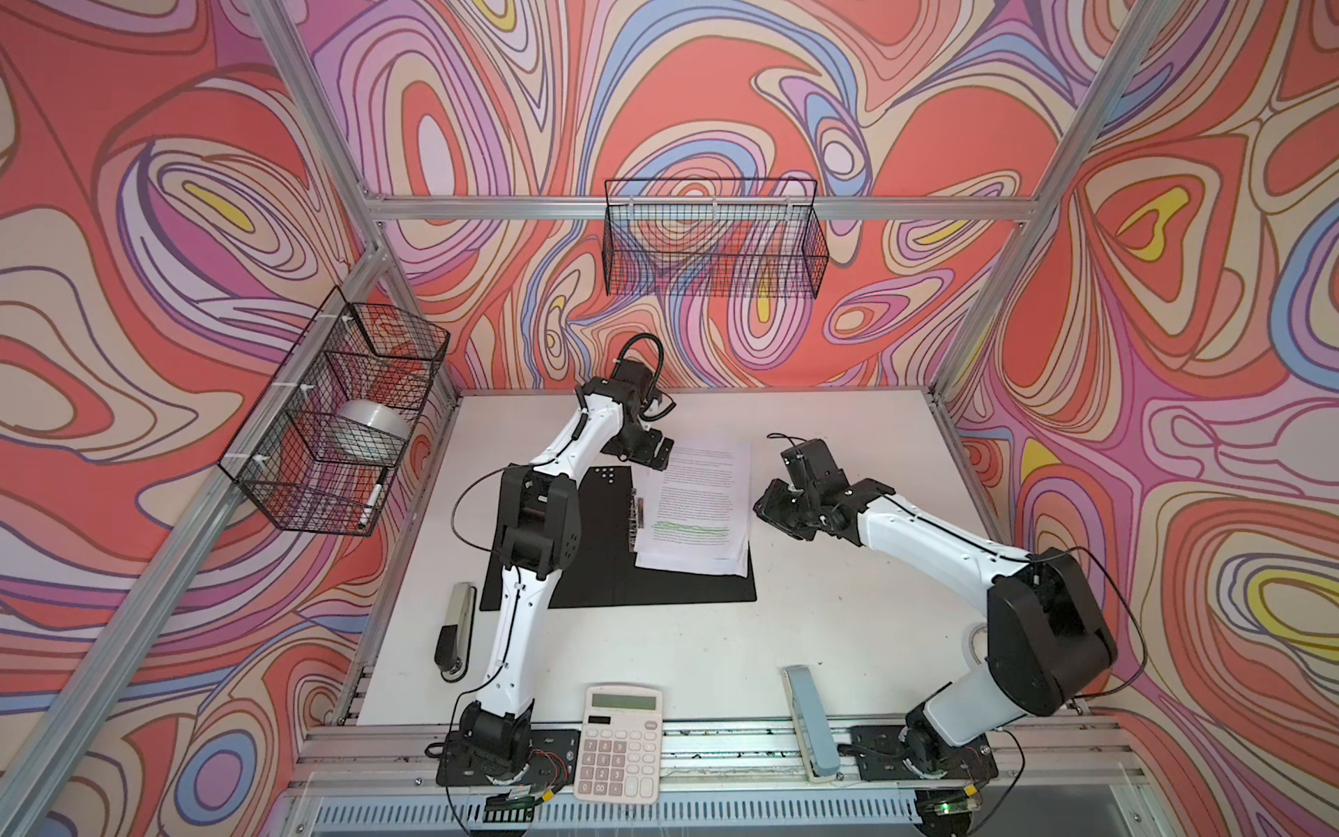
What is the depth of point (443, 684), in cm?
81.6
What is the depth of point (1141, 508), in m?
0.73
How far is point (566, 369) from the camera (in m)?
1.23
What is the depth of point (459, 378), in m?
1.24
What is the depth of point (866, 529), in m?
0.62
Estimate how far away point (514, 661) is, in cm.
64.2
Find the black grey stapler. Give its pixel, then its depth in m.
(452, 648), 0.798 m
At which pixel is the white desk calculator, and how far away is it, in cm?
(623, 725), 75.5 cm
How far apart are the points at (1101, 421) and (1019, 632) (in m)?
0.55
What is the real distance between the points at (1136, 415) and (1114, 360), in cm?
9.4
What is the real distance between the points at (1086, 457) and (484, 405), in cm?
123.2
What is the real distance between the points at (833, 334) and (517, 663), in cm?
93.7
